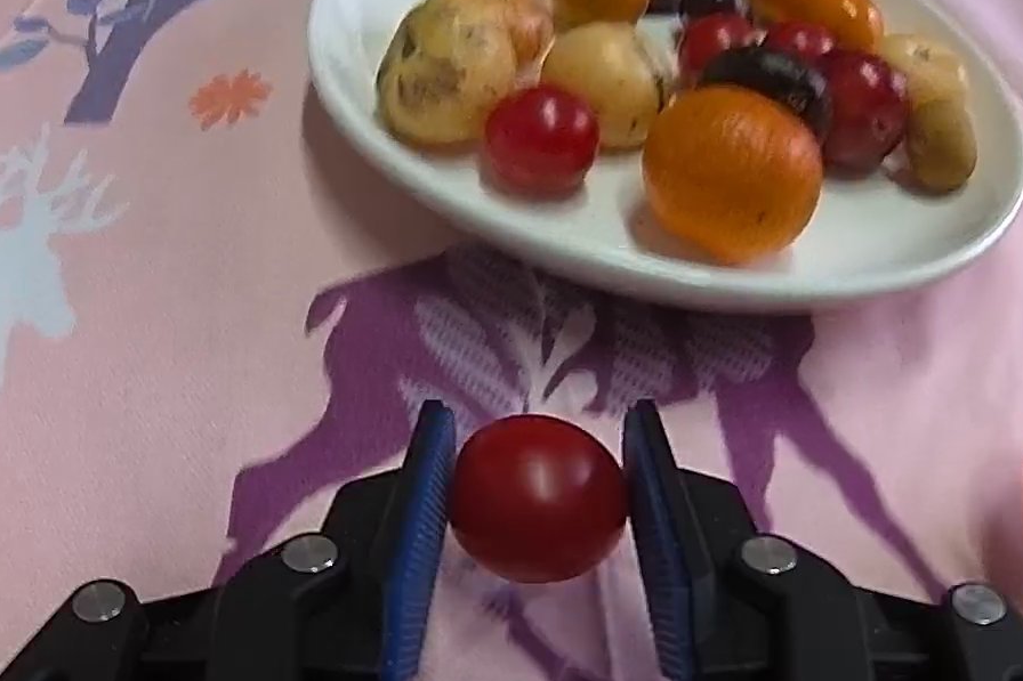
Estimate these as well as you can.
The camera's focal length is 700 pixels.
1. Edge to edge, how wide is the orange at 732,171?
Around 0.045m across.
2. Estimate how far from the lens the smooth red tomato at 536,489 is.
About 0.106m from the camera.
